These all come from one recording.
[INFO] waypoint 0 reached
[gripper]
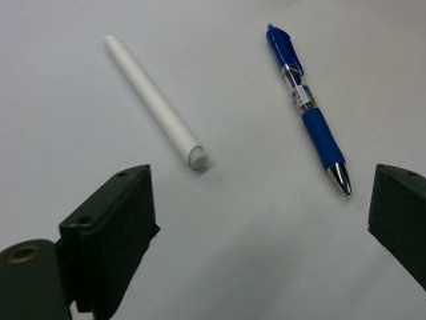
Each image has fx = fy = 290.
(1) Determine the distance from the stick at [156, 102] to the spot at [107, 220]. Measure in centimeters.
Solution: 13.8 cm
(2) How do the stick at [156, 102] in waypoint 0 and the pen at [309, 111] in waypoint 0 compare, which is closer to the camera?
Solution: the pen
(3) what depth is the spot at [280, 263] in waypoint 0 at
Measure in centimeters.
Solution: 13.2 cm
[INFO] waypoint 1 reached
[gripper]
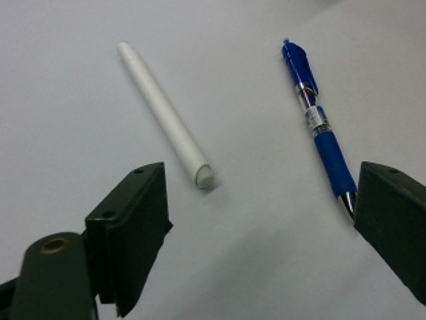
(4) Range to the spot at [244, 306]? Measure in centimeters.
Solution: 12.7 cm
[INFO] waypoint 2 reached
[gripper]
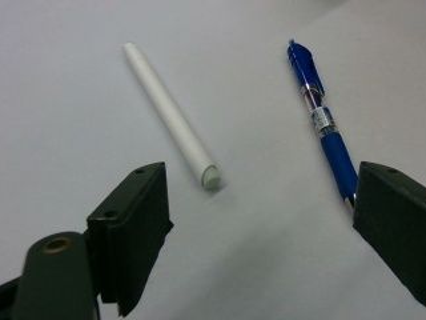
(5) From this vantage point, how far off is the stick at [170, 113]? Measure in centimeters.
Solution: 19.3 cm
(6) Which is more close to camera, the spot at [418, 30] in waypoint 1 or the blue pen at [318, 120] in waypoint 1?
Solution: the blue pen at [318, 120] in waypoint 1
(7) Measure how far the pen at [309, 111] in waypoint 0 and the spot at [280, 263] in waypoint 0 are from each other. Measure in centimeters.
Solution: 8.7 cm
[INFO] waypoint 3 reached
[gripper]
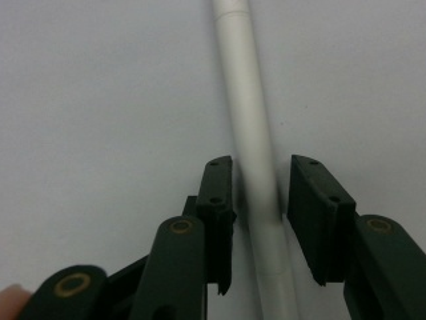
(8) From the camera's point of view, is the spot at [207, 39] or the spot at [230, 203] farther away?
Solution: the spot at [207, 39]
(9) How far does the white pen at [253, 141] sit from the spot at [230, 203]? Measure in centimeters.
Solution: 3.1 cm
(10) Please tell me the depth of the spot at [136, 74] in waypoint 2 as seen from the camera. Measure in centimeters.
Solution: 22.5 cm
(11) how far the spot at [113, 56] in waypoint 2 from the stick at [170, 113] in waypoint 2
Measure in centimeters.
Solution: 9.3 cm
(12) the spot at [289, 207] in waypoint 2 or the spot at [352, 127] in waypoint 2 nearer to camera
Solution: the spot at [289, 207] in waypoint 2
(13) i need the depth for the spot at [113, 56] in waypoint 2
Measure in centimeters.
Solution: 24.6 cm
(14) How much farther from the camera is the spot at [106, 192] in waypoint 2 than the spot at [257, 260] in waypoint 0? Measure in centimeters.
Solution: 3.6 cm
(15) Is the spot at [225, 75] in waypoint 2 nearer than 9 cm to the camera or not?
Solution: no
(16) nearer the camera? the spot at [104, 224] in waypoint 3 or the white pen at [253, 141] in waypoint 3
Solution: the white pen at [253, 141] in waypoint 3
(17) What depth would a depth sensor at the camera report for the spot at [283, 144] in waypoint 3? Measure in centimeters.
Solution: 11.0 cm
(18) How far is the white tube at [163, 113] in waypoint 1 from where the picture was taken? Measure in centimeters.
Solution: 19.5 cm
